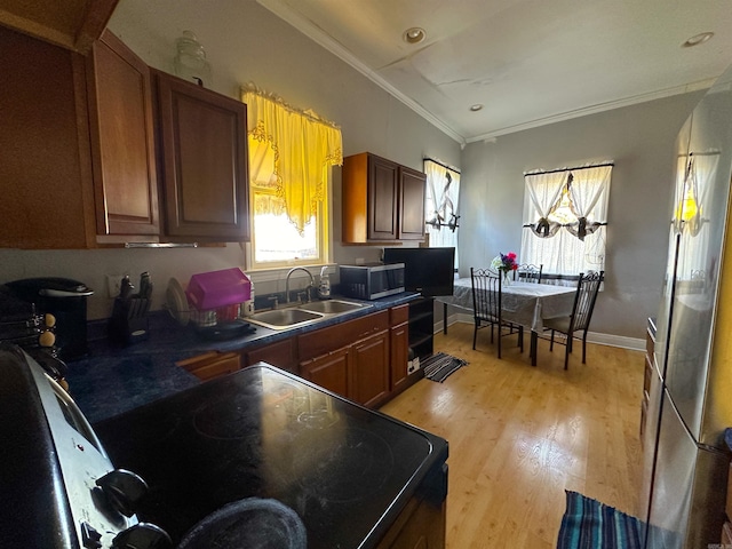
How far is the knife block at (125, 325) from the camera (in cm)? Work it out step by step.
Edge pixels: (128, 297), (128, 346)
Physical size ≈ 22.7 cm
Apparent size = 346 - 297 = 49 px
Focal length ≈ 310 px
Depth = focal length · physical size / apparent size = 310 · 22.7 / 49 = 143.6 cm
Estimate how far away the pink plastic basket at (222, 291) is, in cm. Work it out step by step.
Edge pixels: (186, 294), (251, 283)
Physical size ≈ 36.9 cm
Apparent size = √((251 - 186)² + (294 - 283)²) = 66 px
Depth = focal length · physical size / apparent size = 310 · 36.9 / 66 = 173.3 cm
